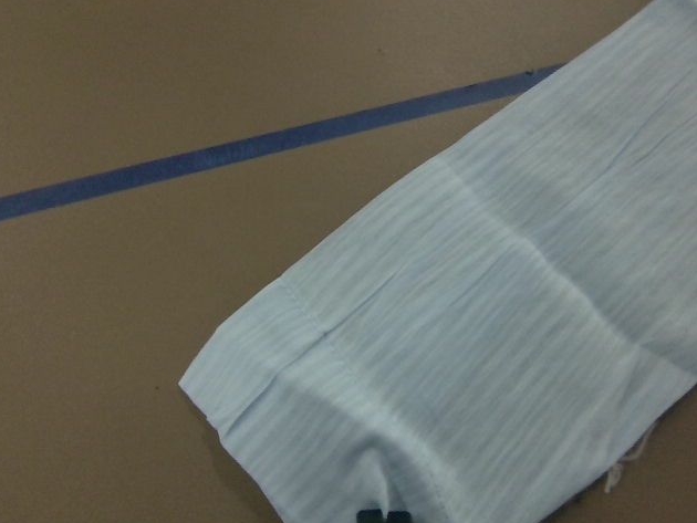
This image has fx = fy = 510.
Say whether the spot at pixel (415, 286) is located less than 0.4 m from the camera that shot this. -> Yes
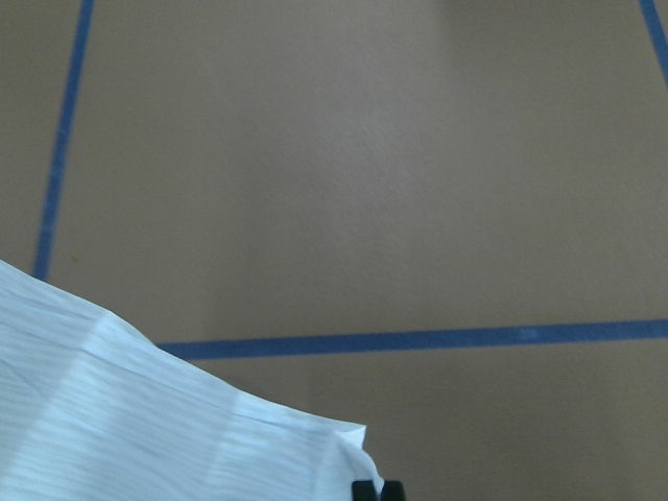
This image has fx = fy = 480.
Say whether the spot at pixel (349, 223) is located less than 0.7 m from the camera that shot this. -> Yes
